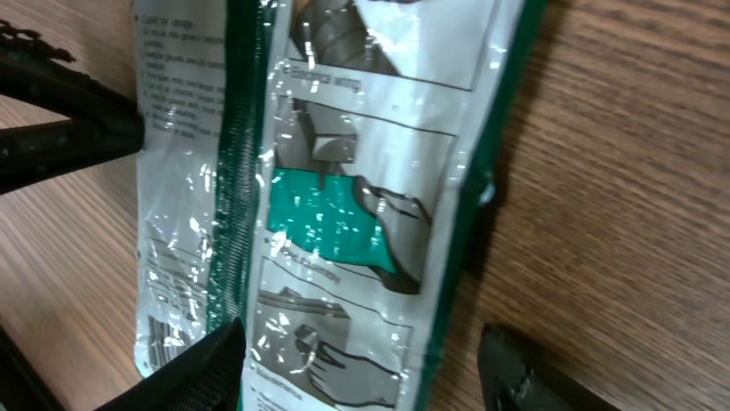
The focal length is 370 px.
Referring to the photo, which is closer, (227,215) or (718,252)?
(718,252)

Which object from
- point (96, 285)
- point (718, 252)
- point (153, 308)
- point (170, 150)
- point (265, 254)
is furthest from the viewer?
point (96, 285)

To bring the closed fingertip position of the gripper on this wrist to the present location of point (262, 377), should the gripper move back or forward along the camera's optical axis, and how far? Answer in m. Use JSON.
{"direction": "forward", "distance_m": 0.027}

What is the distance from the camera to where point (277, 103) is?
0.323ft

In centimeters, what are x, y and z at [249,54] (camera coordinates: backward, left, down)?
(-10.3, 3.1, -4.2)

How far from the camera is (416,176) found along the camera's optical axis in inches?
3.27

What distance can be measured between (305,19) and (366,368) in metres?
0.091

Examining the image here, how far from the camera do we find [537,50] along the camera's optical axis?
0.255ft

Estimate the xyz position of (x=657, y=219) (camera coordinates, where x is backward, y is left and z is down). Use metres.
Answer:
(-0.074, -0.060, 0.003)

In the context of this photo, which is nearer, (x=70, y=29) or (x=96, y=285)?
(x=70, y=29)

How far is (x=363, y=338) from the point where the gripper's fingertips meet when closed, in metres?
0.004

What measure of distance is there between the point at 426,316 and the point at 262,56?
0.264 feet

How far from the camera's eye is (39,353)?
0.295 meters

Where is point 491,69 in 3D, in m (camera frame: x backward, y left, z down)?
(-0.076, -0.027, -0.028)

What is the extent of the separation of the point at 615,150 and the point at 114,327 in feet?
0.832

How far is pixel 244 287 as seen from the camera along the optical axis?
0.390 ft

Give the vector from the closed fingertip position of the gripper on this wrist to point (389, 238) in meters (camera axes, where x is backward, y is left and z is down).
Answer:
(0.006, -0.007, -0.027)

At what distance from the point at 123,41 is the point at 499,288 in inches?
6.62

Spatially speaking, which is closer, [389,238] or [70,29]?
[389,238]

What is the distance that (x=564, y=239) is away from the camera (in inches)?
3.26

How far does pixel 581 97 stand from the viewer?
76 mm

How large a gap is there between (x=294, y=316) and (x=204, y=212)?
0.164 ft

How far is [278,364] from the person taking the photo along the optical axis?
116 millimetres

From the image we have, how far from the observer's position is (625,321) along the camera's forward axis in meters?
0.080

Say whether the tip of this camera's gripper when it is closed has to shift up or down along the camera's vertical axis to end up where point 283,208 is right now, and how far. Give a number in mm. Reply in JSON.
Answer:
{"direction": "up", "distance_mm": 34}

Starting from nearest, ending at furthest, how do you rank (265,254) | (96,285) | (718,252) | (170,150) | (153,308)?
(718,252)
(265,254)
(170,150)
(153,308)
(96,285)

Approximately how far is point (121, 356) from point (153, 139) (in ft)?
0.504
